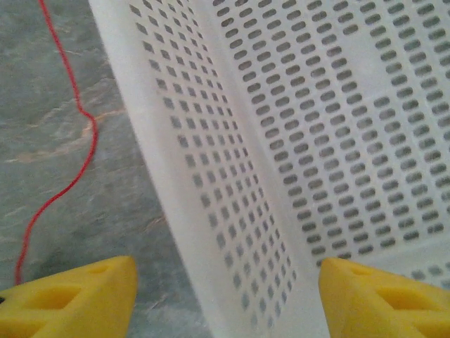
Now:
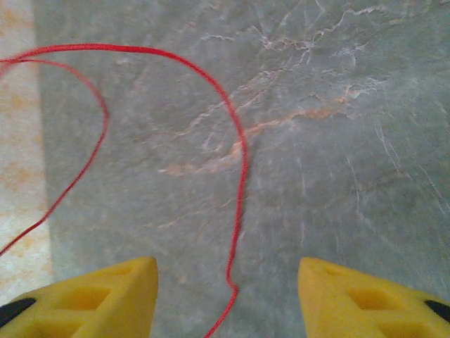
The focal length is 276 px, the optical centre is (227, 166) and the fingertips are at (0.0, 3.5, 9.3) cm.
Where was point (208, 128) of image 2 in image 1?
[61, 119]
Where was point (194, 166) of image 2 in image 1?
[47, 151]
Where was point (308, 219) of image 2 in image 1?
[139, 173]
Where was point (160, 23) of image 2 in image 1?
[11, 33]
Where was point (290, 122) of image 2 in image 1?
[123, 112]
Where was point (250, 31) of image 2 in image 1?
[94, 51]
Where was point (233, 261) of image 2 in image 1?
[85, 223]
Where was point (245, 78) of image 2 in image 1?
[91, 82]
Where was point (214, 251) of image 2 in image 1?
[67, 220]
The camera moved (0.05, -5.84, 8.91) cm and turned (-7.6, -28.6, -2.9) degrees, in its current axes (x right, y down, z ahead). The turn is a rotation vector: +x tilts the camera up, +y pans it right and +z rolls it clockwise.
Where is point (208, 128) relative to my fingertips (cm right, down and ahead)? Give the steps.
In image 1: (61, 119)
Lens distortion: small
With the camera's turn undone = (61, 119) rotated by (7.6, 28.6, 2.9) degrees = (216, 85)
Shift in y = 85 - 128 = -43 px
Pixels from centre = 85 - 166 = -81 px
Depth = (focal length * move down - pixels from centre * move ahead) / shift = (276 * (-5.84) - (-81) * 8.91) / (-43) = (-1611.84 - (-721.71)) / (-43) = -890.13 / (-43) = 20.7 cm
Right of the camera = (x - centre x) * depth / focal length = (208 - 227) * 20.7 / 276 = -1.4 cm
Down from the camera = (y - centre y) * depth / focal length = (128 - 166) * 20.7 / 276 = -2.9 cm
From the fingertips = (right, down, depth) - fingertips = (-1.4, -2.9, 20.7) - (0.0, 3.5, 9.3) = (-1.4, -6.4, 11.4) cm
Between the fingers? no
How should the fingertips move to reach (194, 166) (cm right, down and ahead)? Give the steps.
In image 1: (47, 151)
Lens distortion: small
With the camera's turn undone = (47, 151) rotated by (7.6, 28.6, 2.9) degrees = (206, 114)
Shift in y = 114 - 166 = -52 px
Pixels from centre = 114 - 166 = -52 px
Depth = (focal length * move down - pixels from centre * move ahead) / shift = (276 * (-5.84) - (-52) * 8.91) / (-52) = (-1611.84 - (-463.32)) / (-52) = -1148.52 / (-52) = 22.1 cm
Right of the camera = (x - centre x) * depth / focal length = (194 - 227) * 22.1 / 276 = -2.6 cm
Down from the camera = (y - centre y) * depth / focal length = (166 - 166) * 22.1 / 276 = 0.0 cm
From the fingertips = (right, down, depth) - fingertips = (-2.6, 0.0, 22.1) - (0.0, 3.5, 9.3) = (-2.6, -3.5, 12.8) cm
Between the fingers? no
